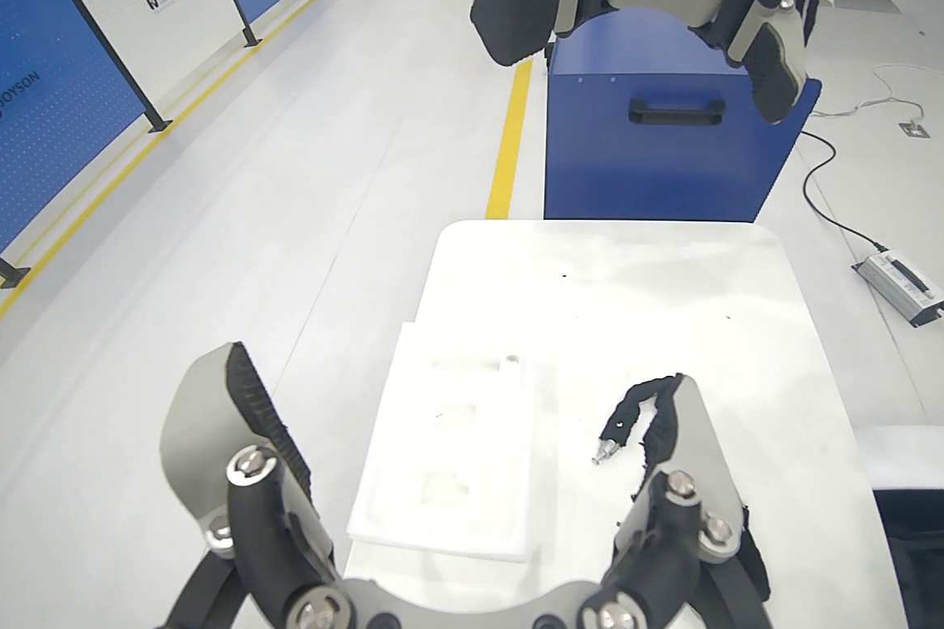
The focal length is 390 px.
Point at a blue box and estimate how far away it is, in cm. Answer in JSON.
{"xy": [608, 167], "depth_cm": 69.6}
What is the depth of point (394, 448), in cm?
48.4
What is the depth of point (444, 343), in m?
0.573
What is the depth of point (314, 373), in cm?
137.5
